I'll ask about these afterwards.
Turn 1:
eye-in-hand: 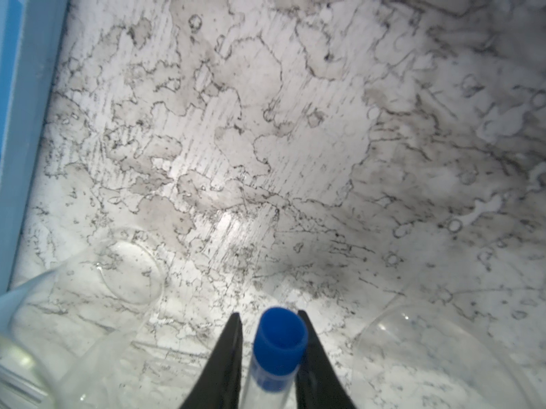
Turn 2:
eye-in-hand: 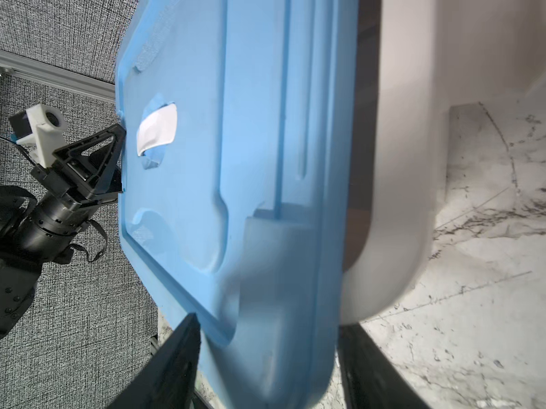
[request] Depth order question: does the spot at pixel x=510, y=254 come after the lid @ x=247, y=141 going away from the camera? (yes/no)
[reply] yes
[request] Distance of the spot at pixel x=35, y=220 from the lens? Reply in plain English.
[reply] 276 millimetres, roughly.
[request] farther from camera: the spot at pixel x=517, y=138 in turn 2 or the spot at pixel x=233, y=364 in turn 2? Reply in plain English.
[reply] It's the spot at pixel x=517, y=138 in turn 2.
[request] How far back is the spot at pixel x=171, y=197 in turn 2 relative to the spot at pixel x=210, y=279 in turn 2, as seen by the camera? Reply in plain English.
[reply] 31 millimetres farther.
